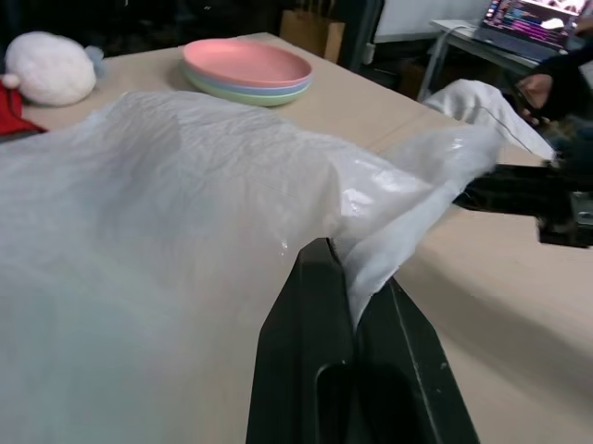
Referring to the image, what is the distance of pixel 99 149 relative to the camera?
18.1 cm

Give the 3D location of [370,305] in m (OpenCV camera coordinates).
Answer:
(0.013, 0.014, 0.063)

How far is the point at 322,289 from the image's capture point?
0.065 meters

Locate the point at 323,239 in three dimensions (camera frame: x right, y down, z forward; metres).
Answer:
(0.006, 0.003, 0.081)

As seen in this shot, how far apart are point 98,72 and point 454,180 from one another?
495mm

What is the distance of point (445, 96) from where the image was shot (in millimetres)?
756

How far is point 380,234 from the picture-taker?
7.4 centimetres

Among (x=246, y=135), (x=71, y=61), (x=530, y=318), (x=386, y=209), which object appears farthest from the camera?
(x=71, y=61)

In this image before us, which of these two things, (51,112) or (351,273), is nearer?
(351,273)

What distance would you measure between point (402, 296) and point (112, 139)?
0.169 m

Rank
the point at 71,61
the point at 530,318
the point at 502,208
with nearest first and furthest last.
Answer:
1. the point at 502,208
2. the point at 530,318
3. the point at 71,61

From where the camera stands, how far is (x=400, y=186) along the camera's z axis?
0.315 feet

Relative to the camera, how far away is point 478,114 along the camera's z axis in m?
0.744

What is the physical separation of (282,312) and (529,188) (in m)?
0.189

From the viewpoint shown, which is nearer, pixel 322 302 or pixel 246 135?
pixel 322 302

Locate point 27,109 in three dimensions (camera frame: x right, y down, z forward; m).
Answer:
(-0.302, -0.128, 0.407)

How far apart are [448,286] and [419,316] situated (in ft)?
0.891

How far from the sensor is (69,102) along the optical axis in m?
0.425

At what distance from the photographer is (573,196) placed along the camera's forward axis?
0.185 m

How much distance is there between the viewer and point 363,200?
0.092m

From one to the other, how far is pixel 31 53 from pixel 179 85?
0.555ft

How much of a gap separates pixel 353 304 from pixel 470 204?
0.589ft

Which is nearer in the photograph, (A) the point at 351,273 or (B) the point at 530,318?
(A) the point at 351,273
